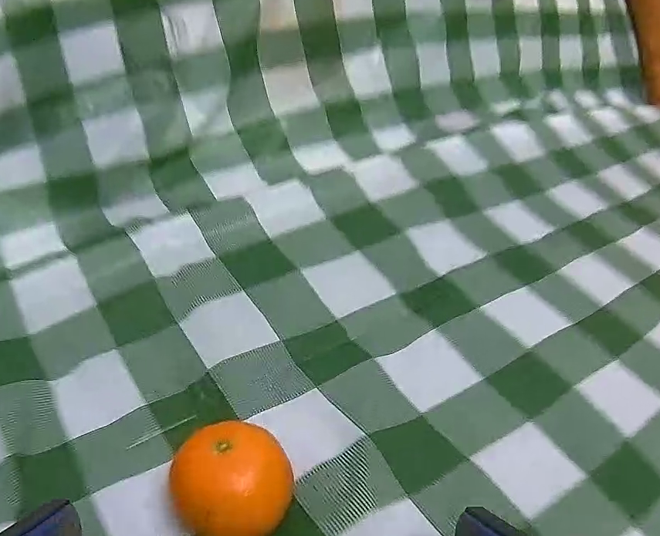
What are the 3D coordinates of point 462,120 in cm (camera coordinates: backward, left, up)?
(-38.5, -9.2, 10.3)

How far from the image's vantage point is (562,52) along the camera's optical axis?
17.90 inches

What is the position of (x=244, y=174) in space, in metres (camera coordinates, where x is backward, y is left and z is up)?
(-0.319, 0.047, 0.053)

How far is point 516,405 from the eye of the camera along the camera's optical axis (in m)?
0.195

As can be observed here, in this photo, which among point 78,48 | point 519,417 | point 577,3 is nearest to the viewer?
point 519,417

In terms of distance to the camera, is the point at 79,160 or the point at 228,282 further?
the point at 79,160

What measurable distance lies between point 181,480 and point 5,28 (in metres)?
0.264

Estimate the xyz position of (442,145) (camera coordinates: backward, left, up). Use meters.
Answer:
(-0.349, -0.070, 0.077)

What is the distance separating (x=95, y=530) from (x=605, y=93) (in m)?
0.529

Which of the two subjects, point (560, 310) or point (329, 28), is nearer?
point (560, 310)

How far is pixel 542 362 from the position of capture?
21.3 cm

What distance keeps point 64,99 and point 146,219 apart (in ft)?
0.295

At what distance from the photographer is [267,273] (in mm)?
252

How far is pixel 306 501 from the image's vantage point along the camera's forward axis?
16.1 cm

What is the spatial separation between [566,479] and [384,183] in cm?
18.9

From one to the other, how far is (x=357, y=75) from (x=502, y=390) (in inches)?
9.72

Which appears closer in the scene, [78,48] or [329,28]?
[78,48]

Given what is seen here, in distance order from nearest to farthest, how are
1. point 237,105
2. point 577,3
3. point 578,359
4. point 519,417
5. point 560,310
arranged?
point 519,417 → point 578,359 → point 560,310 → point 237,105 → point 577,3

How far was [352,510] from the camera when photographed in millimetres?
158

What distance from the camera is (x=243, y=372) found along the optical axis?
20.6cm

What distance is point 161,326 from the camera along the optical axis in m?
0.224

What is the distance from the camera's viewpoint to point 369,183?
31.2 centimetres

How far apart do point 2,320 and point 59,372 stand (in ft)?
0.140
